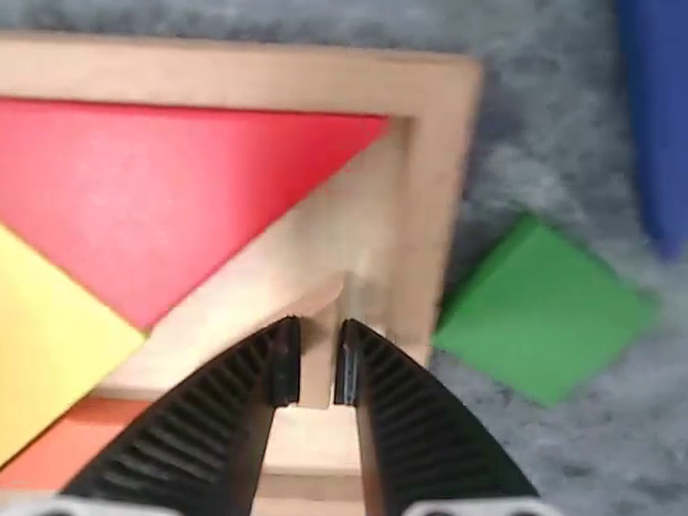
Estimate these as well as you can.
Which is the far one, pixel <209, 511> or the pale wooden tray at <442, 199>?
pale wooden tray at <442, 199>
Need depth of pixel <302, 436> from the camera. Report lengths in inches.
6.1
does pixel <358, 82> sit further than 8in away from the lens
no
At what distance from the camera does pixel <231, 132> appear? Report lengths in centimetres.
10.2
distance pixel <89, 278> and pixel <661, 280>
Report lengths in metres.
0.126
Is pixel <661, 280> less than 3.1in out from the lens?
no
